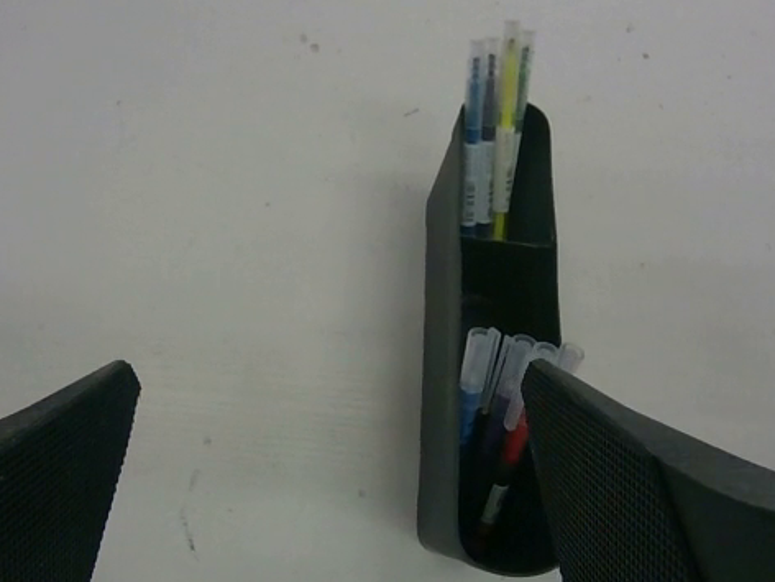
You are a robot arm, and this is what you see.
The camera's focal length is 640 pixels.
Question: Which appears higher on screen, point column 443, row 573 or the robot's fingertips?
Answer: The robot's fingertips

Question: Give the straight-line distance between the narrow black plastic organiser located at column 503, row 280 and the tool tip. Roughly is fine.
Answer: 23 centimeters

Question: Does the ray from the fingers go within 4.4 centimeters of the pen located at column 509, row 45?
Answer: No

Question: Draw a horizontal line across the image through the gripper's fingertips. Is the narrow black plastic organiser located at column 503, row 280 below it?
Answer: No

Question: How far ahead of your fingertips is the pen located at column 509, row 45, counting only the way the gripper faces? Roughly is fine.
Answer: 23 centimeters

